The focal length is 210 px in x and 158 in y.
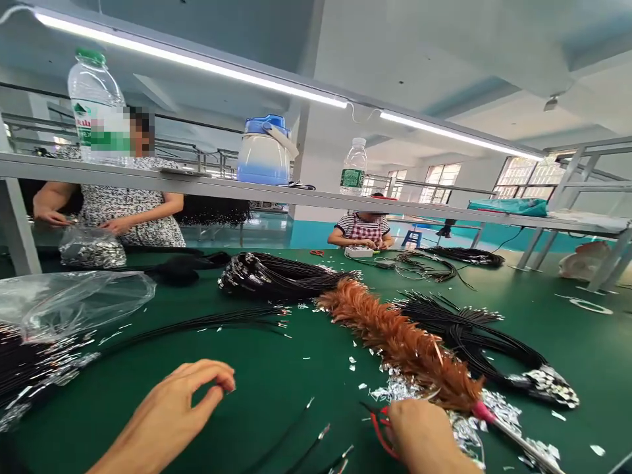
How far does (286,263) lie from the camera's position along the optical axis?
2.890 ft

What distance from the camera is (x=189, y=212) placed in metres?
1.883

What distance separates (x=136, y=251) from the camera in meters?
1.565

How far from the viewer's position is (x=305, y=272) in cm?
88.6

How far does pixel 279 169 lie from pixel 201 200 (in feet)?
4.850

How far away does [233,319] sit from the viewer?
57.9 cm

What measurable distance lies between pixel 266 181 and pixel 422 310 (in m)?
0.696

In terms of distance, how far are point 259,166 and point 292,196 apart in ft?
0.408

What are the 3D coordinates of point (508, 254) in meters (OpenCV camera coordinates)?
(1.639, 0.195, 1.595)

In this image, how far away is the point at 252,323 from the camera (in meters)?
0.561

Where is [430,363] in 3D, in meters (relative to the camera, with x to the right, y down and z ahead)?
(0.231, 0.339, 0.396)

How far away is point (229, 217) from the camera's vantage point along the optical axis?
1.954 metres

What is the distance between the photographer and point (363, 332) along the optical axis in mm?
506

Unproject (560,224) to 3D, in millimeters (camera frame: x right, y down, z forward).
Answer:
(977, -66, 723)

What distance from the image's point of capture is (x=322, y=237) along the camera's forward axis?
2584 millimetres

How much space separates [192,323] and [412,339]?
0.540 metres
